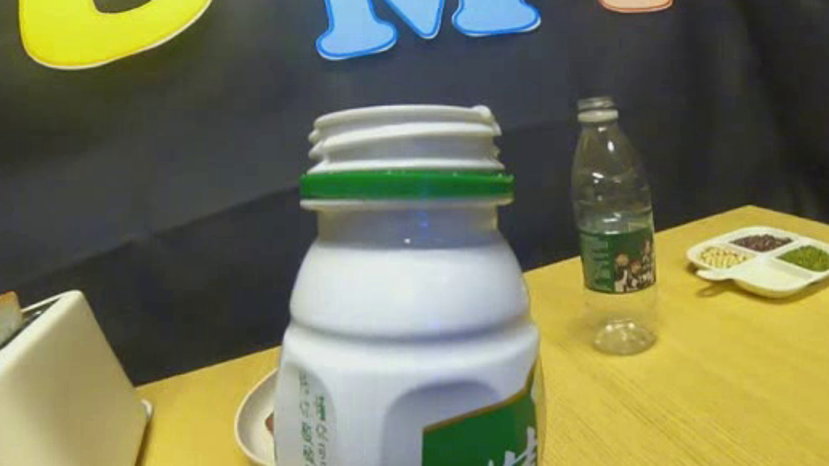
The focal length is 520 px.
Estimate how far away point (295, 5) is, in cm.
54.3
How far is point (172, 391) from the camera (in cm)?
53.5
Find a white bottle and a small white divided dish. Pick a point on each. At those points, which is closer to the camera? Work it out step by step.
White bottle: pixel (409, 372), depth: about 8.2 cm
Small white divided dish: pixel (767, 276), depth: about 46.3 cm
Depths: 8.2 < 46.3
Closer to the camera: white bottle
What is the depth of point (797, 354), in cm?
32.8
